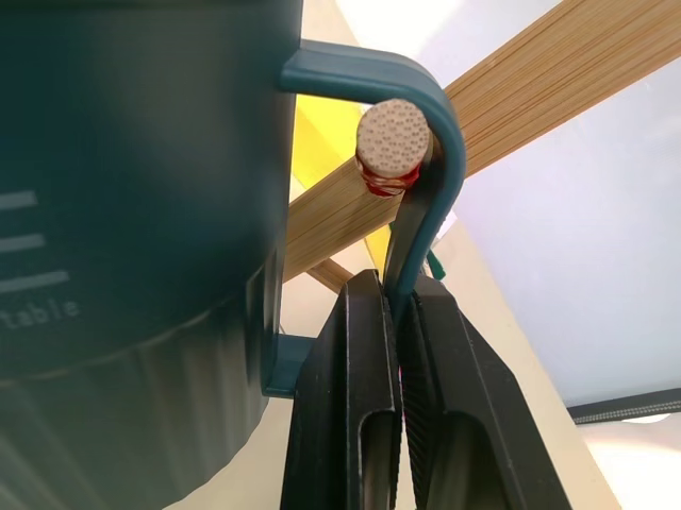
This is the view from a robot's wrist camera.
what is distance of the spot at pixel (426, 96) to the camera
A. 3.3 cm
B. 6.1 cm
B. 6.1 cm
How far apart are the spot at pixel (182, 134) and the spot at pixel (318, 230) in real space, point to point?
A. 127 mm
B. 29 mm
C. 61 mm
C. 61 mm
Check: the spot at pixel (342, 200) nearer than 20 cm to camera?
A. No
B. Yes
B. Yes
